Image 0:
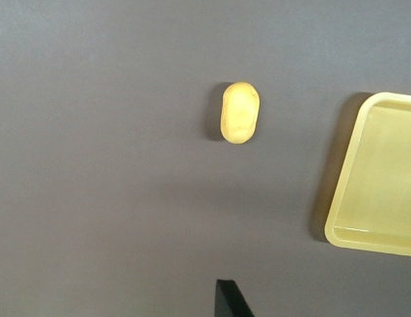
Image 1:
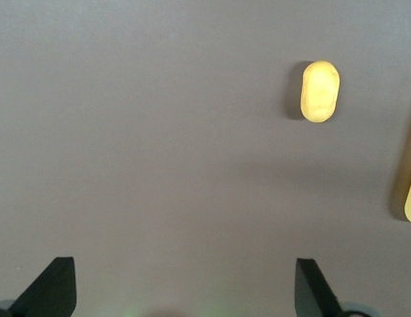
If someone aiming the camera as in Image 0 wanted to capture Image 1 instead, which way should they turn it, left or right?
Left

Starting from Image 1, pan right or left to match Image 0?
Right

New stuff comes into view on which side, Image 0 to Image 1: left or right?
Left

